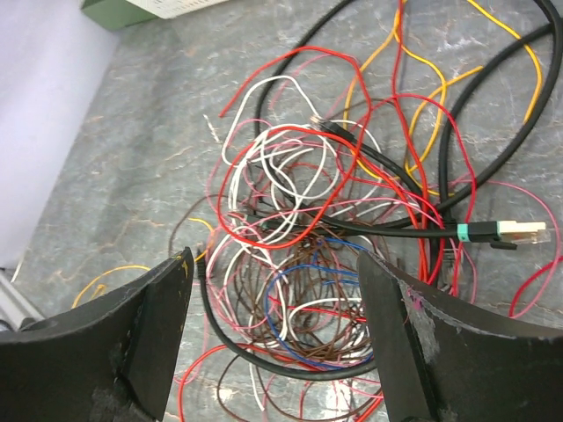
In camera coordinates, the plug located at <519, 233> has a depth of 18.6cm.
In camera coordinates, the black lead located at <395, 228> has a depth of 23.3cm.
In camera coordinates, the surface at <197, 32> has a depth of 51.4cm.
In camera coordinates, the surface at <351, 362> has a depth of 24.7cm.
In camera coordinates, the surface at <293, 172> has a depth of 32.9cm.
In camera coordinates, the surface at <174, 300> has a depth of 12.1cm.
